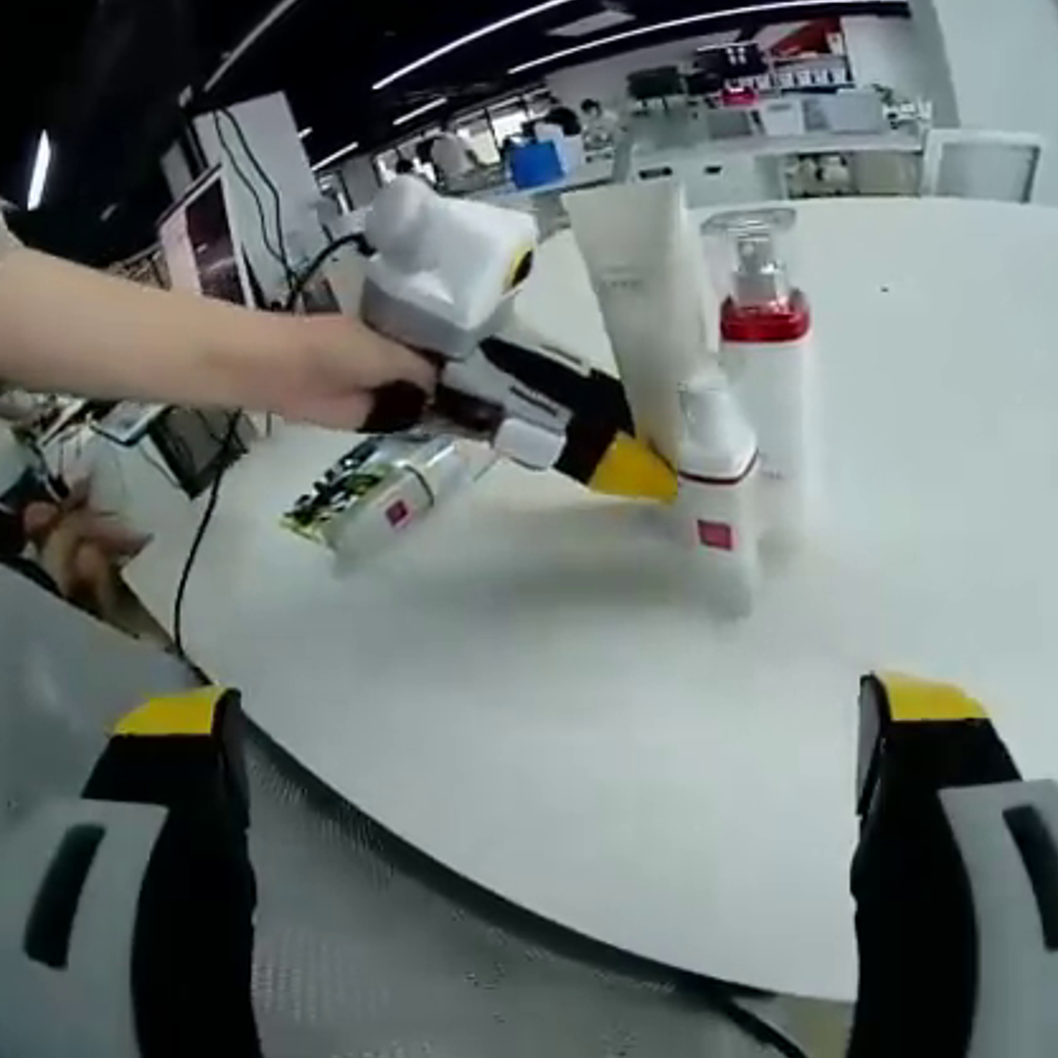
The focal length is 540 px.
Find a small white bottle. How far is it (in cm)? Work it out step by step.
Pixel: (716, 511)
Opposite edges: (678, 493), (752, 493)
Apparent size = 752 − 678 = 74 px
Actual size ≈ 3.0 cm
Depth = focal length × actual size ÷ apparent size = 540 × 3.0 ÷ 74 = 21.9 cm
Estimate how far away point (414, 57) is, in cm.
394.2
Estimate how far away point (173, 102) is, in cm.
38.5
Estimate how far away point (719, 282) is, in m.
0.206
